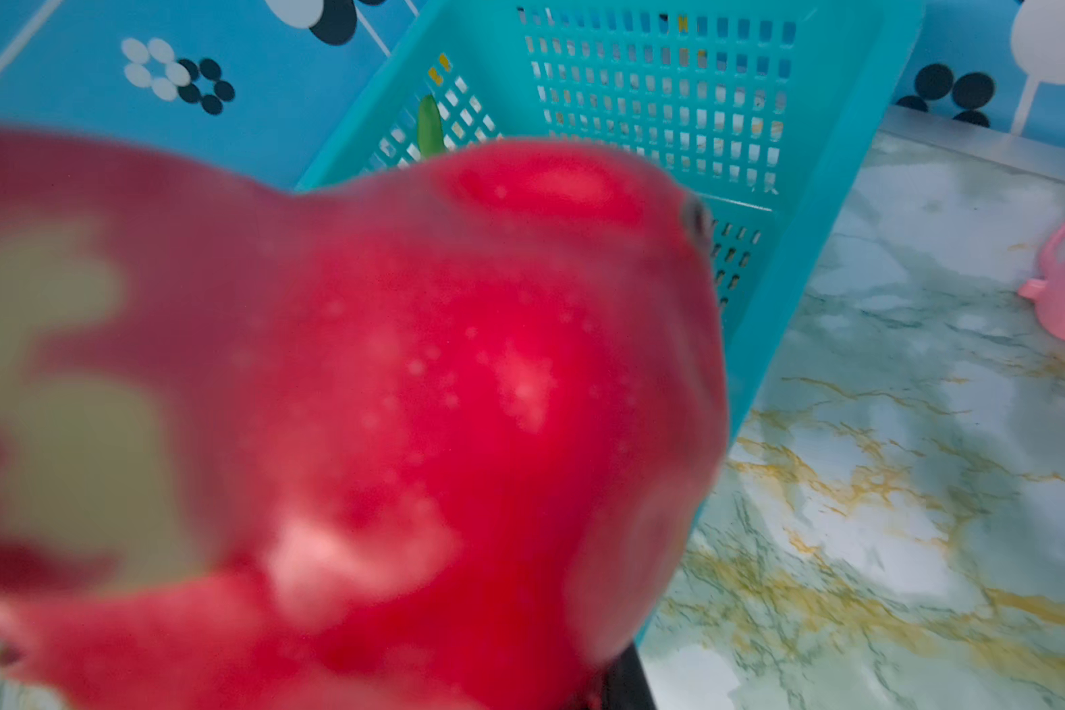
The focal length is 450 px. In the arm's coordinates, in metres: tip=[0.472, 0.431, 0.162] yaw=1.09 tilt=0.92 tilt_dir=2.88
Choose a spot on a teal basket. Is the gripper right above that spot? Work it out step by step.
Teal basket: at (745, 90)
Going straight down, the gripper lands at: (666, 632)
Offset right in the picture ~ 0.065 m
Offset up in the picture ~ 0.245 m
Picture right, in the arm's axes = (cos(yaw), sin(yaw)) = (cos(1.09), sin(1.09)) = (0.462, 0.887)
Picture up, in the arm's axes = (-sin(yaw), cos(yaw)) = (-0.887, 0.462)
Move = offset right * picture right + offset up * picture up = 0.065 * (0.462, 0.887) + 0.245 * (-0.887, 0.462) = (-0.187, 0.171) m
Goal = tip + move = (0.472, 0.431) + (-0.187, 0.171) = (0.285, 0.602) m
Distance to move = sqrt((-0.187)**2 + 0.171**2) = 0.253 m
Lined up (within 0.02 m)? 0.253 >= 0.02, so no
